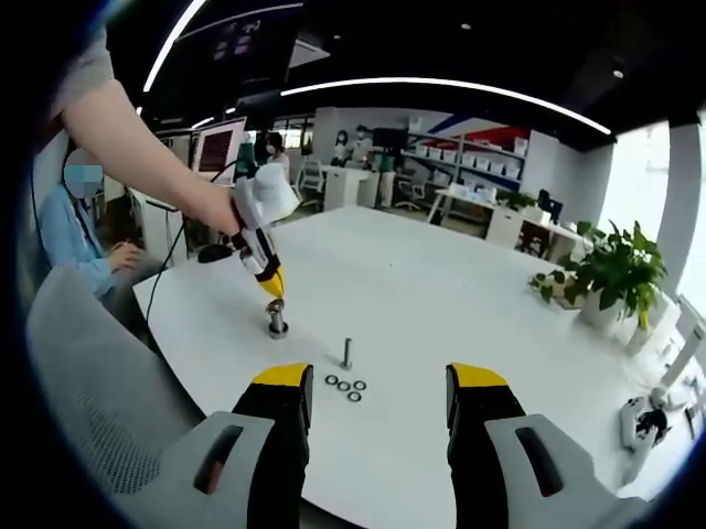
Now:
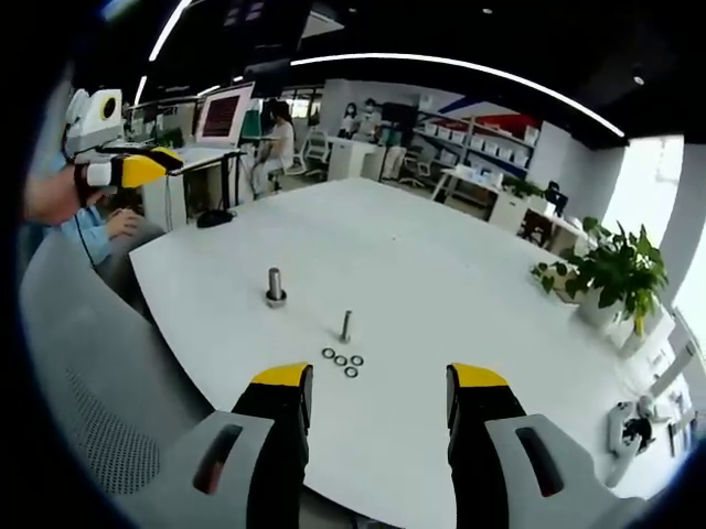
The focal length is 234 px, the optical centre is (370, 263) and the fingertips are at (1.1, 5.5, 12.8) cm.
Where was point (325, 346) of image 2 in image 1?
[329, 373]
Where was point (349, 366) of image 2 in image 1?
[352, 391]
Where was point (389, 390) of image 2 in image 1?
[392, 411]
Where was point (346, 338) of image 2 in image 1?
[348, 365]
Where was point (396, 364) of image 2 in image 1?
[398, 386]
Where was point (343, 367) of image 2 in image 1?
[346, 392]
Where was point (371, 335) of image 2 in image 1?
[371, 360]
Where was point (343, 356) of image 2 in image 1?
[346, 382]
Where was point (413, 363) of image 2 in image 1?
[414, 383]
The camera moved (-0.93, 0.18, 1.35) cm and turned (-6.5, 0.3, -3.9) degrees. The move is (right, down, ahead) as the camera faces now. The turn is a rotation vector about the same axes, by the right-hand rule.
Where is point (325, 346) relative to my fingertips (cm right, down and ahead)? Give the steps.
In image 1: (329, 373)
Lens distortion: small
With the camera's turn undone = (329, 373) rotated by (6.5, -0.3, 3.9) degrees = (323, 339)
Shift in y = 339 - 346 = -7 px, too small to triangulate
Estimated depth ≈ 32.2 cm
Right of the camera ≈ -6.5 cm
Down from the camera ≈ 12.2 cm
Offset = (right, down, depth) - fingertips = (-6.5, 12.2, 32.2) - (1.1, 5.5, 12.8) = (-7.6, 6.7, 19.4) cm
Between the fingers? no
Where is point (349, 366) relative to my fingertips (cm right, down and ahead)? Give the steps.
In image 1: (352, 391)
Lens distortion: too large to triangulate
Estimated depth ≈ 30.1 cm
Right of the camera ≈ -3.0 cm
Down from the camera ≈ 14.4 cm
Offset = (right, down, depth) - fingertips = (-3.0, 14.4, 30.1) - (1.1, 5.5, 12.8) = (-4.1, 8.9, 17.3) cm
Between the fingers? no
